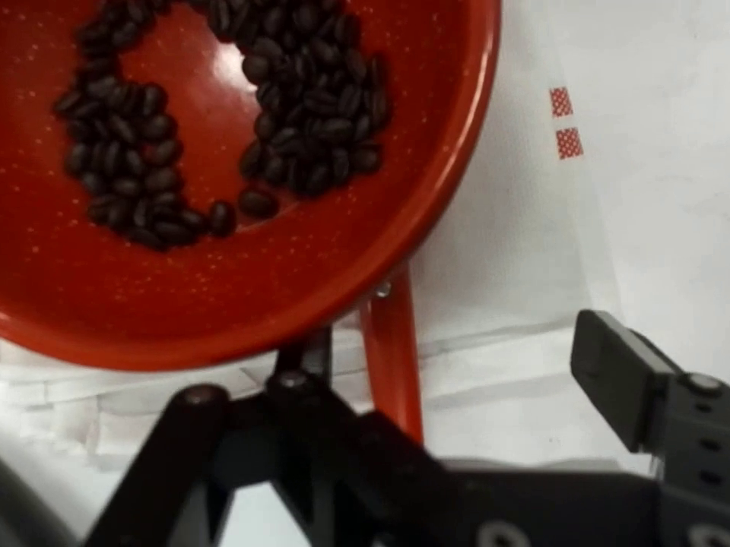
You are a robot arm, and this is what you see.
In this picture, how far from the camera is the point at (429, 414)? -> ~7.8 in.
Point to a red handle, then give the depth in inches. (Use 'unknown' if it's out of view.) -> (393, 349), 7.0 in
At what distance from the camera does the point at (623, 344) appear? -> ~5.5 in.
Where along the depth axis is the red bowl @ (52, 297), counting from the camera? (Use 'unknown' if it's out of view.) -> ~6.1 in.
